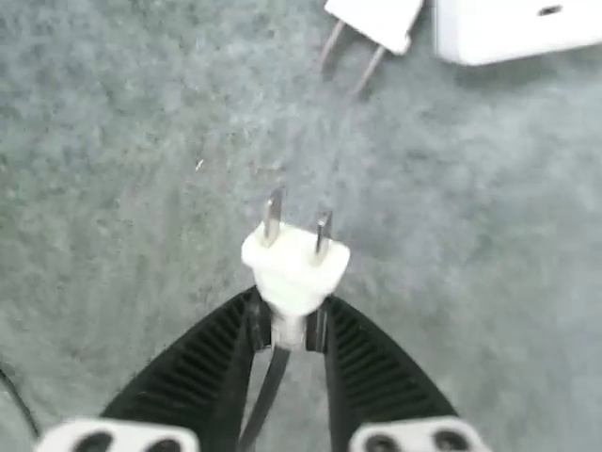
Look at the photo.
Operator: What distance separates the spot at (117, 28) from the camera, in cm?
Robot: About 12 cm
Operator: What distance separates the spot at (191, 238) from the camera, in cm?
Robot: About 15 cm
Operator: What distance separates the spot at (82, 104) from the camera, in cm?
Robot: About 13 cm
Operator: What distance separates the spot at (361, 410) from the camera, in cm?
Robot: About 8 cm
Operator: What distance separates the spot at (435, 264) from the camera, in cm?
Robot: About 15 cm
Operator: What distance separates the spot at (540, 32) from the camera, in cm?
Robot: About 10 cm
